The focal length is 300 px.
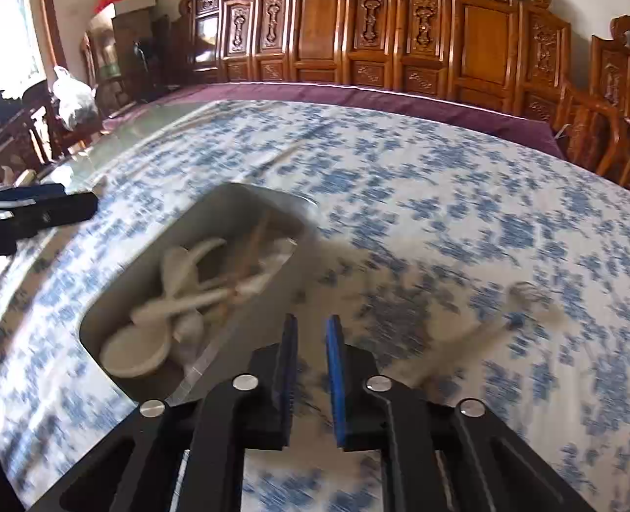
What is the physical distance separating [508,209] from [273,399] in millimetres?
364

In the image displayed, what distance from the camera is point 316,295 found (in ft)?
0.836

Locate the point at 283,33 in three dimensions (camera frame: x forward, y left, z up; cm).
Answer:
(112.3, 14.6, 103.7)

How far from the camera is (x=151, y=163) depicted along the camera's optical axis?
0.476m

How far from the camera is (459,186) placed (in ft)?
1.170

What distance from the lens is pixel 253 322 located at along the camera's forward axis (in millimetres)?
196

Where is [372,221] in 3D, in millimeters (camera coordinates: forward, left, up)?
(316, -61, 36)

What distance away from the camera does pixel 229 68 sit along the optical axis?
1.341 m

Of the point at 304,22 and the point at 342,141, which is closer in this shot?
the point at 342,141

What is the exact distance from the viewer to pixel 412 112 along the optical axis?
2.769ft

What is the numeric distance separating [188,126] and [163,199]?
0.299m

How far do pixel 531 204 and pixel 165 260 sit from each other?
44.0cm

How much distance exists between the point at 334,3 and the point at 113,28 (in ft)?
4.321

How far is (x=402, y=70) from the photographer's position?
0.996 meters

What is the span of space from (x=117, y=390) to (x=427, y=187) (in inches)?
15.75

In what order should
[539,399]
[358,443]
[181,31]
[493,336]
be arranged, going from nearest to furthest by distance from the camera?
[358,443] → [539,399] → [493,336] → [181,31]

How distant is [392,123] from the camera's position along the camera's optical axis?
50.6 centimetres

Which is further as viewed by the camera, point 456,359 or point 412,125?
point 412,125

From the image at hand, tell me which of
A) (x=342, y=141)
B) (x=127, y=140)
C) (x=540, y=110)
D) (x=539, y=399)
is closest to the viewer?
(x=539, y=399)

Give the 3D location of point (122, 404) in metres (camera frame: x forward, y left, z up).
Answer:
(0.185, 0.155, -0.121)

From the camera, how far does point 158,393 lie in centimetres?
18.6

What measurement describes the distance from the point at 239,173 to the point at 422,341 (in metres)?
0.328

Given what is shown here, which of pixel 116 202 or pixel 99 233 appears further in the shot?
pixel 116 202
